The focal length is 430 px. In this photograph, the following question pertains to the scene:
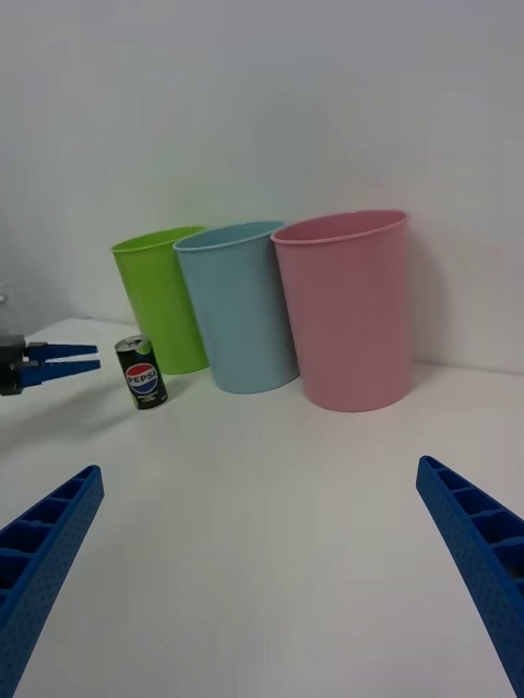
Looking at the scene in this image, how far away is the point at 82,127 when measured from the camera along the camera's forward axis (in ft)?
2.539

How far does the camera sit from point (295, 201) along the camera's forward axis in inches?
23.14

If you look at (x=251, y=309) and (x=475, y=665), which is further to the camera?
(x=251, y=309)

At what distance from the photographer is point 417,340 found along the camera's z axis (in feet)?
1.897

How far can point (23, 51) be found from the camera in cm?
76.5

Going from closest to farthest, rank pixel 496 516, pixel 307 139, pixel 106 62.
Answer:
pixel 496 516 → pixel 307 139 → pixel 106 62

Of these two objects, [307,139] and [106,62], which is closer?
[307,139]

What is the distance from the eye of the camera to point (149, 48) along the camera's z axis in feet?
2.007

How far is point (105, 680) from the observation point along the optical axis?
11.77 inches

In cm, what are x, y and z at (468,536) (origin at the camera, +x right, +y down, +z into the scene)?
(5.3, 4.6, 10.7)

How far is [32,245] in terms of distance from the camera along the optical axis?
1086 millimetres

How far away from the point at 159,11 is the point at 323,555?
0.692m

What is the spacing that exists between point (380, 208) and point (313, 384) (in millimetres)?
229

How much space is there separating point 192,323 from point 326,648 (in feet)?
1.629

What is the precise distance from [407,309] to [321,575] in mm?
291

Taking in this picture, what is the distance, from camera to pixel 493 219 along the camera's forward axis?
1.475 ft

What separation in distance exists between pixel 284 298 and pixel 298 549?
31.0 cm

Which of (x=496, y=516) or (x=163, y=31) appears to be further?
(x=163, y=31)

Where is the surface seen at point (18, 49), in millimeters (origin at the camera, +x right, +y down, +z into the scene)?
(-433, -549, 768)

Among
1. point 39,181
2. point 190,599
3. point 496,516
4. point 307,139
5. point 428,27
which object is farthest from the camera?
point 39,181

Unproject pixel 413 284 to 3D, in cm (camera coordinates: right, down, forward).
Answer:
(19.8, -8.7, 54.5)

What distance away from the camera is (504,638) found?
0.292 feet

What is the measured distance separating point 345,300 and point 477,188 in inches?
7.17
